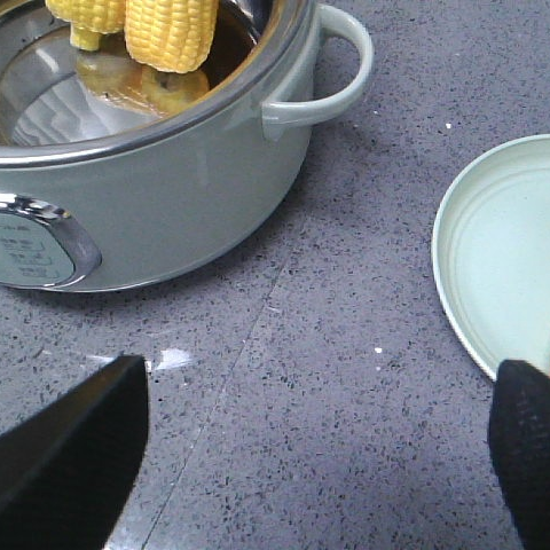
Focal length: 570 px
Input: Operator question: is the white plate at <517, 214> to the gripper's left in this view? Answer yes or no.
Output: no
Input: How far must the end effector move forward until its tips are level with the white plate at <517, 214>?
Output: 25.5 cm
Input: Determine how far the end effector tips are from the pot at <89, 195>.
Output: 16.0 cm
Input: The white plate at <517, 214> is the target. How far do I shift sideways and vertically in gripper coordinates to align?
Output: right: 12.7 cm / down: 3.7 cm
